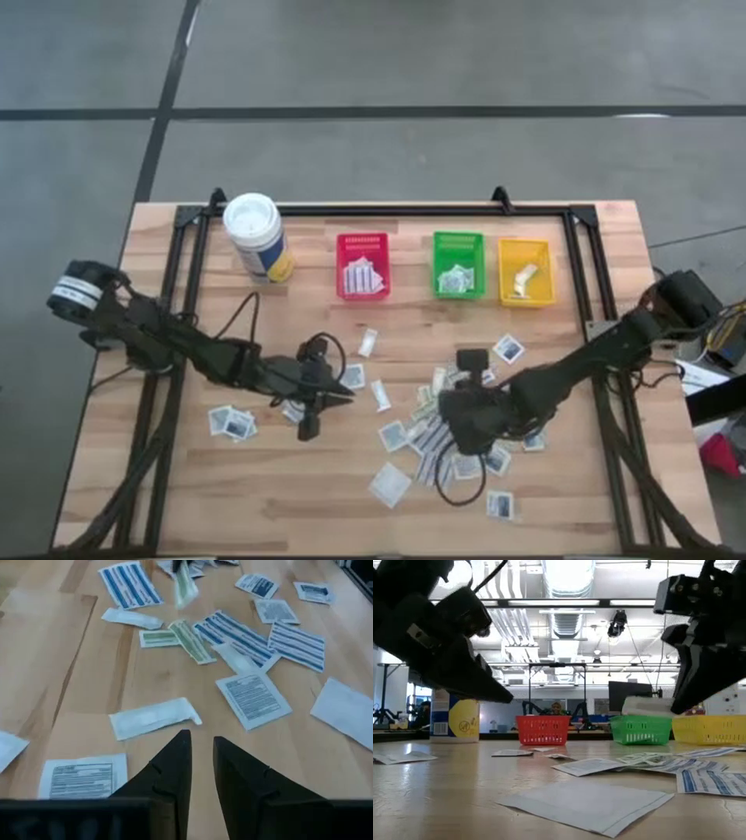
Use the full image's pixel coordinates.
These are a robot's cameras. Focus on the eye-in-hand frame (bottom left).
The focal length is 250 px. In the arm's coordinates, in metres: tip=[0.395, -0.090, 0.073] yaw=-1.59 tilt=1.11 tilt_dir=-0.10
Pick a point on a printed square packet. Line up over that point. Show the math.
Printed square packet: pixel (254, 700)
Where the gripper would land: (180, 799)
Offset right in the picture ≈ 0.060 m
Offset up in the picture ≈ 0.082 m
Picture right, in the arm's axes = (cos(yaw), sin(yaw)) = (cos(-1.59), sin(-1.59)) = (-0.019, -1.000)
Picture up, in the arm's axes = (-sin(yaw), cos(yaw)) = (1.000, -0.019)
Move = offset right * picture right + offset up * picture up = 0.060 * (-0.019, -1.000) + 0.082 * (1.000, -0.019) = (0.081, -0.062) m
New position = tip + move = (0.395, -0.090) + (0.081, -0.062) = (0.476, -0.152) m
Distance to move = sqrt(0.081^2 + (-0.062)^2) = 0.102 m
Lined up before moving (within 0.02 m)? 0.102 >= 0.02, so no
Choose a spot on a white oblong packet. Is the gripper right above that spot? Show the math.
White oblong packet: pixel (153, 718)
Where the gripper would land: (180, 799)
Offset right in the picture ≈ -0.021 m
Offset up in the picture ≈ 0.058 m
Picture right, in the arm's axes = (cos(yaw), sin(yaw)) = (cos(-1.59), sin(-1.59)) = (-0.019, -1.000)
Picture up, in the arm's axes = (-sin(yaw), cos(yaw)) = (1.000, -0.019)
Move = offset right * picture right + offset up * picture up = -0.021 * (-0.019, -1.000) + 0.058 * (1.000, -0.019) = (0.058, 0.020) m
New position = tip + move = (0.395, -0.090) + (0.058, 0.020) = (0.453, -0.070) m
Distance to move = sqrt(0.058^2 + 0.020^2) = 0.061 m
Lined up (within 0.02 m)? 0.061 >= 0.02, so no
